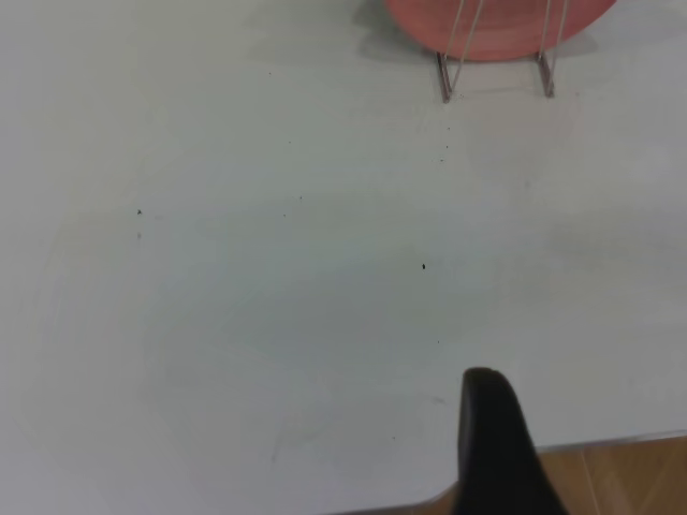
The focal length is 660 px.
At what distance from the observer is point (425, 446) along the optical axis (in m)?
0.425

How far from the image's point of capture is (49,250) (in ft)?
1.597

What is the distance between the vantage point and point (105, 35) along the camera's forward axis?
574 mm

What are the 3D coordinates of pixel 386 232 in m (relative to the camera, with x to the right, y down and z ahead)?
(0.027, -0.025, 0.491)

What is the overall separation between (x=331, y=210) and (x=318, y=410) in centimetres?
15.2

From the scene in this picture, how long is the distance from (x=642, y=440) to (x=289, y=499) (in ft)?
0.756

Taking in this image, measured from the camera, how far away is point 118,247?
487 mm

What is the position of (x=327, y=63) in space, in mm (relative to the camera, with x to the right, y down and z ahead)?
(-19, -172, 560)

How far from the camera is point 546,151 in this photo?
520 mm

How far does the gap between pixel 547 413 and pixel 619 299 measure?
101mm

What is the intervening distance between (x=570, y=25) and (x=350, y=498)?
398mm

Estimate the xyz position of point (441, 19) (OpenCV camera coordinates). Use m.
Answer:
(0.071, -0.193, 0.520)

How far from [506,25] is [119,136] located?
0.321 metres

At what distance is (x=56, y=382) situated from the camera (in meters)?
0.445

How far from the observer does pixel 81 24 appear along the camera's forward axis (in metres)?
0.579

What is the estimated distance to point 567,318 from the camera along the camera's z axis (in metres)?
0.463

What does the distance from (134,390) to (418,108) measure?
1.006 ft

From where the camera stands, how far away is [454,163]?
51.6cm
